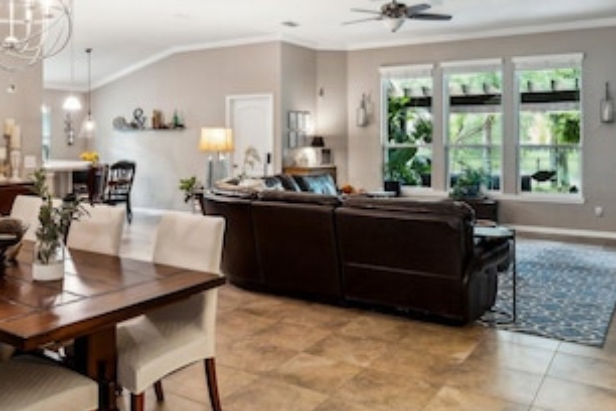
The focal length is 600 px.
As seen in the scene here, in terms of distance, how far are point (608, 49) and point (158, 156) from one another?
23.4 feet

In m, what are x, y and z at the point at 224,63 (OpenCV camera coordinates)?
(-1.37, -2.32, 9.54)

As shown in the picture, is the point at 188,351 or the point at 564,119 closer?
the point at 188,351

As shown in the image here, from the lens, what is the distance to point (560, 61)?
8.41 metres

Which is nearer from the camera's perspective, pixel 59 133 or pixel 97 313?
pixel 97 313

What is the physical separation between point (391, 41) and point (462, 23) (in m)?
1.41

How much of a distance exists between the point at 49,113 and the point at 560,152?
31.7 feet

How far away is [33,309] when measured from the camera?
2176 mm

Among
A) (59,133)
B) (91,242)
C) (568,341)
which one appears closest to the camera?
(91,242)

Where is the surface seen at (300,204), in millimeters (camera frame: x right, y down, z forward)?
(-69, -23, 4886)

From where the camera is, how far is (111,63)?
10621mm

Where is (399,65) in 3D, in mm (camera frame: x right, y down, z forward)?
(1419, -2224, 9467)

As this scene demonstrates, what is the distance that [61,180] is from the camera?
9556mm

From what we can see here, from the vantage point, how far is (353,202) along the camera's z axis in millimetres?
4716

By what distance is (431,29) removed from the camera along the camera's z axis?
870 cm

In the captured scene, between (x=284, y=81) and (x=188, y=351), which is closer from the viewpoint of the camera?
(x=188, y=351)

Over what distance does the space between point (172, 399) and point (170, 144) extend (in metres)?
7.58

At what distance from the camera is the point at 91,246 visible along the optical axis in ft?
11.3

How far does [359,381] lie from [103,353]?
63.9 inches

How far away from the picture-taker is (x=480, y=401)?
3375 mm

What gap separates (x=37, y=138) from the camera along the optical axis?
5241mm

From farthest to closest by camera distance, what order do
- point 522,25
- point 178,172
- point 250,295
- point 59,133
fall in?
1. point 59,133
2. point 178,172
3. point 522,25
4. point 250,295

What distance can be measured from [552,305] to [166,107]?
7264mm
